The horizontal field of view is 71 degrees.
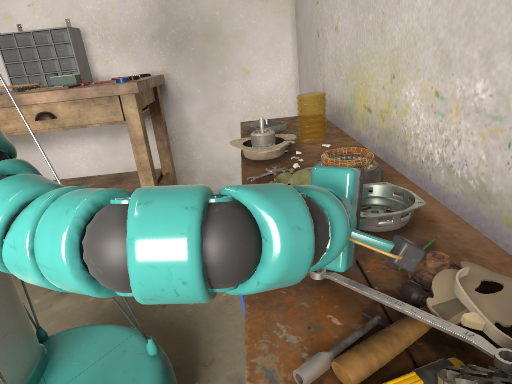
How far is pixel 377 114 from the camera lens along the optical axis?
0.97 m

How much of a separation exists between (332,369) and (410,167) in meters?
0.59

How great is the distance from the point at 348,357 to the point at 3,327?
2.638 ft

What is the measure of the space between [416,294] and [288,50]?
2.04m

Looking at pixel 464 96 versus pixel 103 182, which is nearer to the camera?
pixel 464 96

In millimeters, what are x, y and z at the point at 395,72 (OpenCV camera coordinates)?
(322, -276, 826)

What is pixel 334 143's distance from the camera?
104.8cm

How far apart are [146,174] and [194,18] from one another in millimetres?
982

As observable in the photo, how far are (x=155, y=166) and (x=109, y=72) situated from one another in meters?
0.64

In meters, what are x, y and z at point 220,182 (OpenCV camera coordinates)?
(-0.244, -0.065, 2.459)

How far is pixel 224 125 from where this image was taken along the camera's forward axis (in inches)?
91.33

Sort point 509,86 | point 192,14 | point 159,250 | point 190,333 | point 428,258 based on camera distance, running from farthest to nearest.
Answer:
1. point 192,14
2. point 190,333
3. point 509,86
4. point 428,258
5. point 159,250

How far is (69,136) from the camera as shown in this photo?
7.549ft

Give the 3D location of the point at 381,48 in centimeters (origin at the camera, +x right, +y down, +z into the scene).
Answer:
(31.2, -35.7, 89.1)

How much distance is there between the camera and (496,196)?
52.7 centimetres

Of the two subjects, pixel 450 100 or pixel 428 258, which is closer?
pixel 428 258

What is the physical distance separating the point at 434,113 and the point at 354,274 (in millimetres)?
399

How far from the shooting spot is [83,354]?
0.94 m

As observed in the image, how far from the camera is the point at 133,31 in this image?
2.10m

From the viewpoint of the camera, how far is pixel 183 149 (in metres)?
2.37

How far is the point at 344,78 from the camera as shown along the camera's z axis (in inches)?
48.84

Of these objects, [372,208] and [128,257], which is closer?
[128,257]

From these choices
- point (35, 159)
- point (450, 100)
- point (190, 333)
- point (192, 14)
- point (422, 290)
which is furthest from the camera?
point (35, 159)
